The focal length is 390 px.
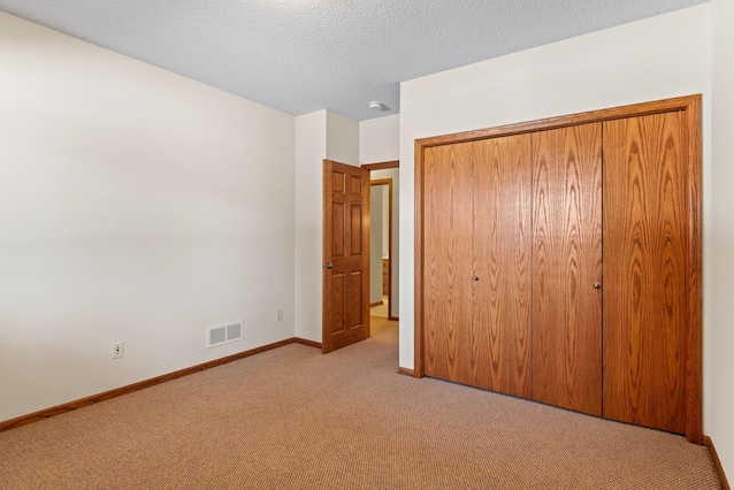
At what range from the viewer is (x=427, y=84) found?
10.7 ft

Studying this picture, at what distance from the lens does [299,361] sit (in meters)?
3.74

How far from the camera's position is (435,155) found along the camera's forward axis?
323 cm

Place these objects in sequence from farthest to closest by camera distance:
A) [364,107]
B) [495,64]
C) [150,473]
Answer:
[364,107]
[495,64]
[150,473]

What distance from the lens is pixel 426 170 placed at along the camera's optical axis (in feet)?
10.8

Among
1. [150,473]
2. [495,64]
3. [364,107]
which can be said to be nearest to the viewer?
[150,473]

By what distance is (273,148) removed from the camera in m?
4.16

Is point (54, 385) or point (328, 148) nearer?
point (54, 385)

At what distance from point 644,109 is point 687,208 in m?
0.65

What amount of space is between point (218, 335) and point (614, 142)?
3528 millimetres

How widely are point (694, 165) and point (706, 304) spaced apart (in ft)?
2.59

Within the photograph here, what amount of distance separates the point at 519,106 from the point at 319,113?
218 centimetres

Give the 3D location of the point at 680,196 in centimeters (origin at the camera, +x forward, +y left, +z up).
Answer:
(229, -185, 29)

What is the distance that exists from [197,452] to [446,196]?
2.45 m

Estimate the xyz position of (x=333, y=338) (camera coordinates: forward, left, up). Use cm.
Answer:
(412, 36, -100)

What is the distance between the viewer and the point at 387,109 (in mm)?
4123

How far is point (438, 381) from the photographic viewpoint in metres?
3.20

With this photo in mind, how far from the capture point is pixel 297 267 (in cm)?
441

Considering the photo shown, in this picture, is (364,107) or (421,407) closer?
(421,407)

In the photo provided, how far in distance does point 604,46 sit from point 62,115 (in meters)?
3.62

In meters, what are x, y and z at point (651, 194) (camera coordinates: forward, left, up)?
(2.37, -1.75, 0.31)

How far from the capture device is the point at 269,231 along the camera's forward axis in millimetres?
4129
